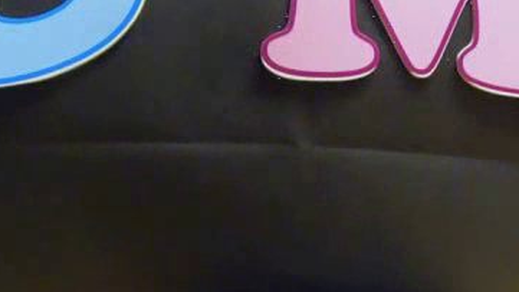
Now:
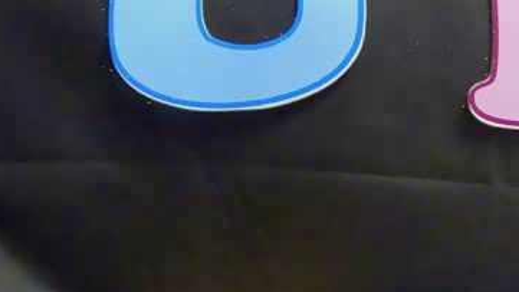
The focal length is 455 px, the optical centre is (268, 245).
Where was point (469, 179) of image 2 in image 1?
[267, 141]
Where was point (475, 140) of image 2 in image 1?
[275, 97]
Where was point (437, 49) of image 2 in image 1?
[234, 5]
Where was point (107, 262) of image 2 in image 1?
out of view
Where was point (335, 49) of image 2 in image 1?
[114, 13]
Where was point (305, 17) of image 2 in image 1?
out of view
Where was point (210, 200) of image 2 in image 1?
out of view
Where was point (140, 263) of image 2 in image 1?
out of view
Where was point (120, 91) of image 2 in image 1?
out of view
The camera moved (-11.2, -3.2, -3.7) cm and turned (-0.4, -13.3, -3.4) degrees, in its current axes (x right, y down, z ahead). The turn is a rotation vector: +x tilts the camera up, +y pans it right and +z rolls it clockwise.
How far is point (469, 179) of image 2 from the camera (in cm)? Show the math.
In image 1: (267, 141)
Lens distortion: too large to triangulate
Depth by eye ≈ 45.0 cm
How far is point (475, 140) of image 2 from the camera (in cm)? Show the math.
In image 1: (275, 97)
Lens distortion: too large to triangulate
Depth by eye ≈ 43.7 cm
